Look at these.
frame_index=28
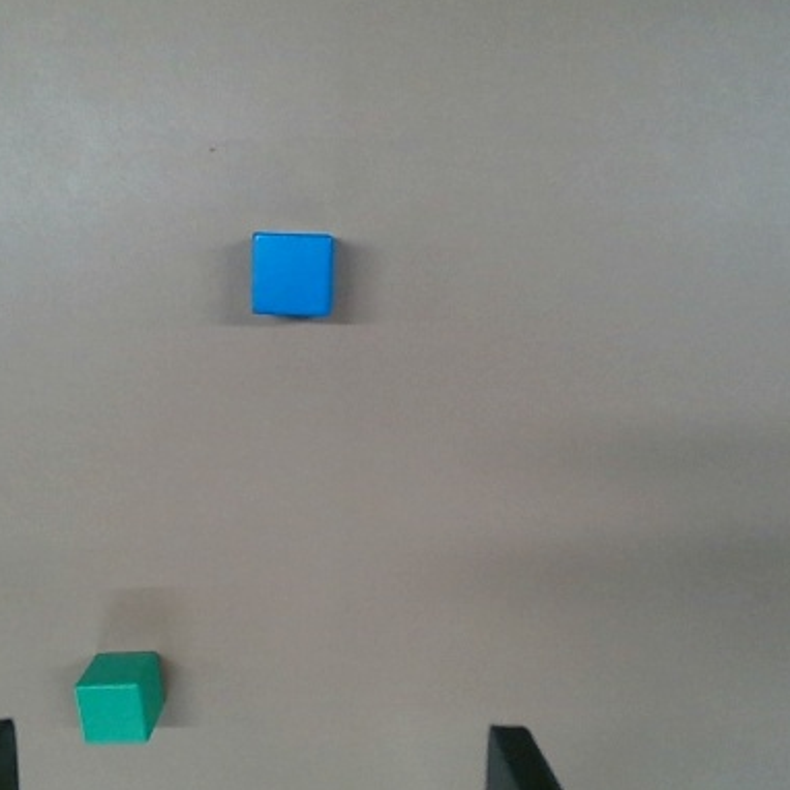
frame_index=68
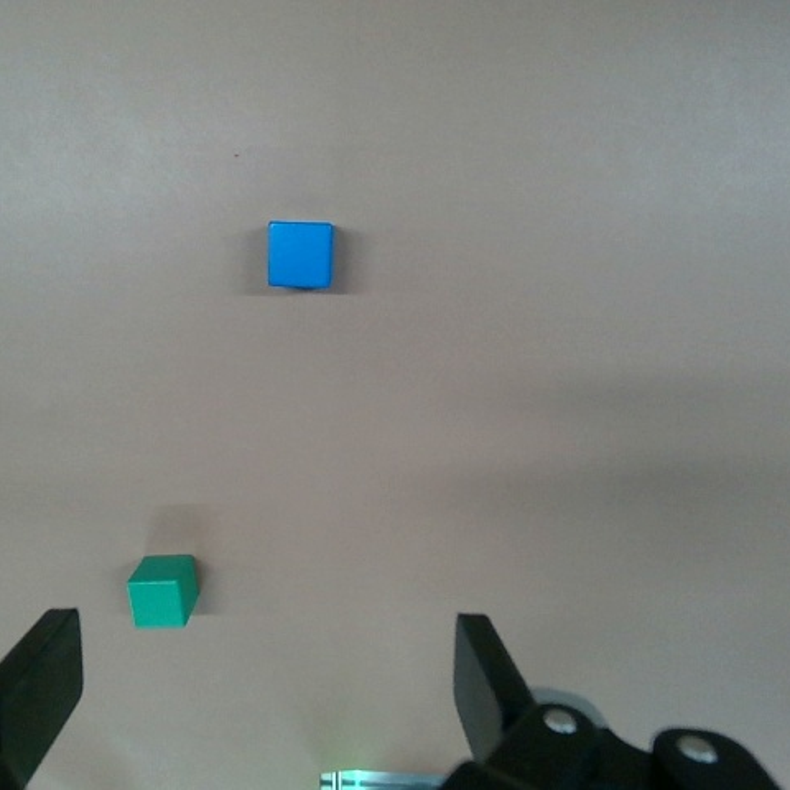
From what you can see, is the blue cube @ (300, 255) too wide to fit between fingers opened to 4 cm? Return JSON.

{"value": true}

